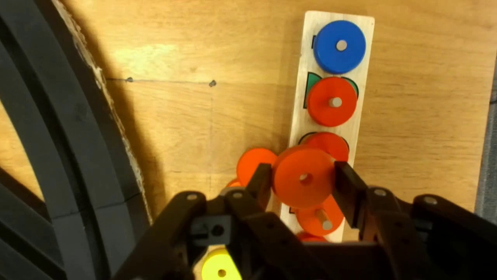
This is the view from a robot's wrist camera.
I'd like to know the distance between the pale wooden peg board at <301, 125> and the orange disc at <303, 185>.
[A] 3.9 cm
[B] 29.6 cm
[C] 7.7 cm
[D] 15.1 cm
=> C
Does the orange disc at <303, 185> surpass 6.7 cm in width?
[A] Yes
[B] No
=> B
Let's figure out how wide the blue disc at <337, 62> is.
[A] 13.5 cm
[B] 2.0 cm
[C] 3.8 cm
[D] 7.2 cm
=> C
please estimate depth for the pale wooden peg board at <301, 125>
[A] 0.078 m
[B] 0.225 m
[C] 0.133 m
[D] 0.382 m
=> B
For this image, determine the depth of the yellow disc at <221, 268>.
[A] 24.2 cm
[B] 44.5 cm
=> A
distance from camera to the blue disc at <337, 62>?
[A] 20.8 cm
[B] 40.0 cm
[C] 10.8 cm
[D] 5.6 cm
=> A
